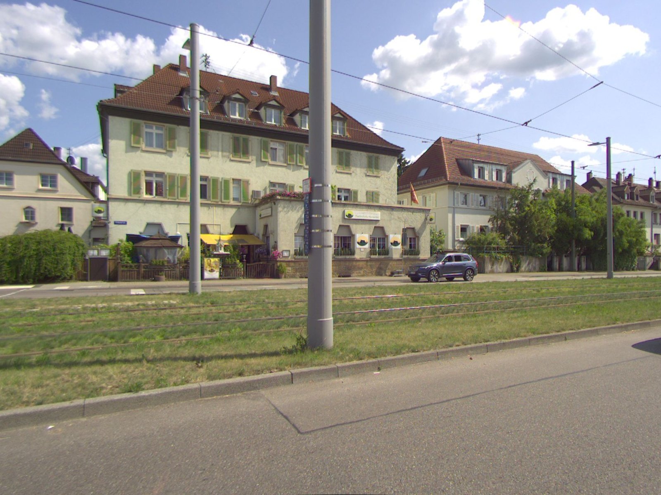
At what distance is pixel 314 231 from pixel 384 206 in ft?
81.7

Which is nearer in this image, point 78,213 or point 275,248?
point 275,248

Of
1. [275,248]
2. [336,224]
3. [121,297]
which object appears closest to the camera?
[121,297]

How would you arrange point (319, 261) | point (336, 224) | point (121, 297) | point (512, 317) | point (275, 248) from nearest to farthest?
1. point (319, 261)
2. point (512, 317)
3. point (121, 297)
4. point (275, 248)
5. point (336, 224)

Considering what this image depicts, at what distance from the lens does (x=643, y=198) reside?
189 ft

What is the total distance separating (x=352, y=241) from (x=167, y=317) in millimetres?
20627

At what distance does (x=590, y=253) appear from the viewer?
4211 centimetres

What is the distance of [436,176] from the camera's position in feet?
129

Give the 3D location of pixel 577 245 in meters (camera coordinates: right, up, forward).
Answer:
(25.67, 0.18, 41.21)

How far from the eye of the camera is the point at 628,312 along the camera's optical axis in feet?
29.0

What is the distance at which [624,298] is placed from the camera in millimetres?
12328

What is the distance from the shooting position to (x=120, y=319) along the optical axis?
869 centimetres

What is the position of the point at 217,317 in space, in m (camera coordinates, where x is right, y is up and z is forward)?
(-2.38, -1.43, 8.69)

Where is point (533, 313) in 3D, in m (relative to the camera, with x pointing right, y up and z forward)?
(4.49, -1.40, 8.77)

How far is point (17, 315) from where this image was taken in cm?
921

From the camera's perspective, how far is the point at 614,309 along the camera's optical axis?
9362 mm

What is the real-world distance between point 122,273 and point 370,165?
20858 millimetres

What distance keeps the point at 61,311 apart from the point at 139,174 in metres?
19.0

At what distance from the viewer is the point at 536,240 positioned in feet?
123

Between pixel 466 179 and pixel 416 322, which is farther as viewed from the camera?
pixel 466 179

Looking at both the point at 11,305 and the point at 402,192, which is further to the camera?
the point at 402,192

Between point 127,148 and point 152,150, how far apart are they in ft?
4.75

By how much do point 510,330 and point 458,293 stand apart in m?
6.84
